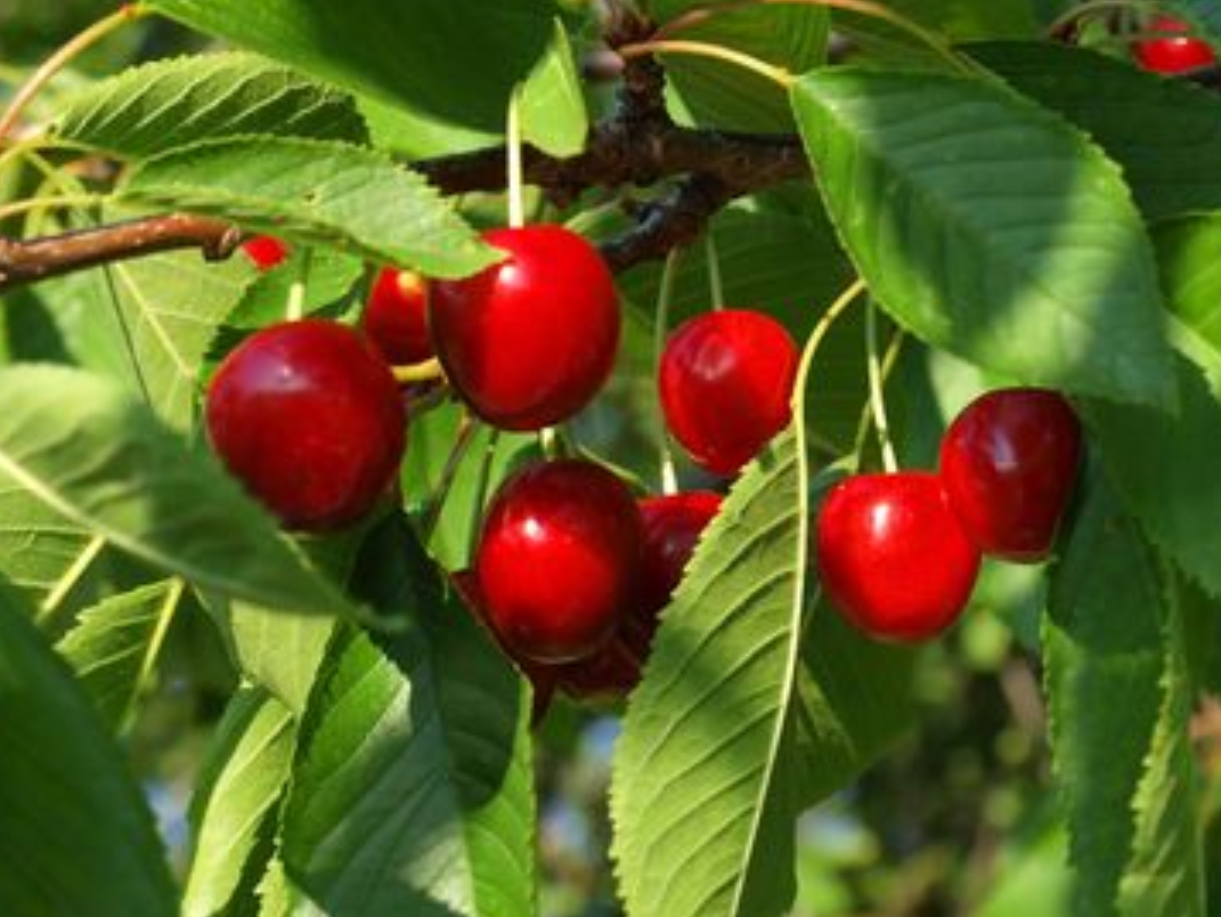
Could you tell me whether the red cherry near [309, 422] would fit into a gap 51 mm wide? Yes
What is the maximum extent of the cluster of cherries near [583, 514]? Approx. 89 mm
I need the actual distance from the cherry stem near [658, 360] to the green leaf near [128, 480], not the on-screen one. Approx. 122 mm
